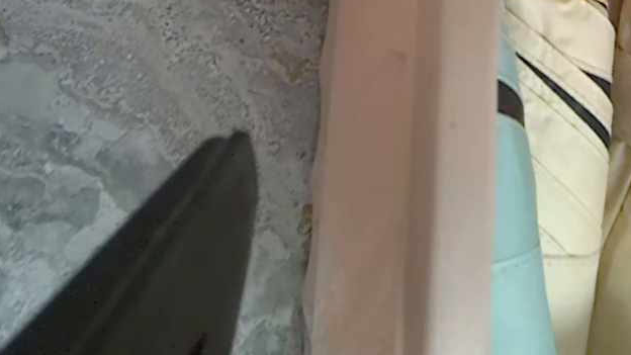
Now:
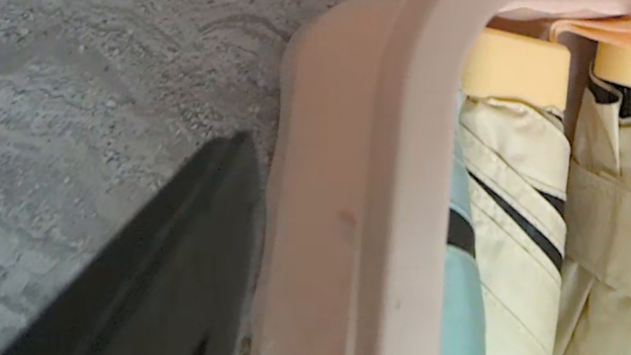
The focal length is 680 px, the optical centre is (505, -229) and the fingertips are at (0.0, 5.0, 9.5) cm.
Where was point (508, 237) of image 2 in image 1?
[556, 114]
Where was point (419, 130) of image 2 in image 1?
out of view
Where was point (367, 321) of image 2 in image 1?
[423, 140]
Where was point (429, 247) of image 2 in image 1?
[480, 78]
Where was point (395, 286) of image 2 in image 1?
[449, 109]
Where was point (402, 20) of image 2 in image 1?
out of view
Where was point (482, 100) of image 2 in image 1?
out of view
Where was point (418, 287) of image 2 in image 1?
[471, 110]
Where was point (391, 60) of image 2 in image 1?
out of view
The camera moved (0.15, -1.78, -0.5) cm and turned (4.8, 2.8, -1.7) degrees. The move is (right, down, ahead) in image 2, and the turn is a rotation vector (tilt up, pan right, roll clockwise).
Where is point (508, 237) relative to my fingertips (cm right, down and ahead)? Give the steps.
Same point in image 1: (556, 114)
Lens distortion: small, but non-square pixels can throw off triangulation
Estimated depth: about 23.0 cm
Right of the camera: about 0.1 cm
Down from the camera: about 14.7 cm
Offset = (right, down, depth) - fingertips = (0.1, 14.7, 23.0) - (0.0, 5.0, 9.5) = (0.1, 9.7, 13.5) cm
Between the fingers? no
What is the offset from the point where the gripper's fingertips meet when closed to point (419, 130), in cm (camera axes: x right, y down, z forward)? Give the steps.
Same point in image 1: out of view, so can't triangulate
Estimated depth: about 11.7 cm
Right of the camera: about -1.5 cm
Down from the camera: about 5.8 cm
Offset = (right, down, depth) - fingertips = (-1.5, 5.8, 11.7) - (0.0, 5.0, 9.5) = (-1.5, 0.8, 2.2) cm
Between the fingers? no
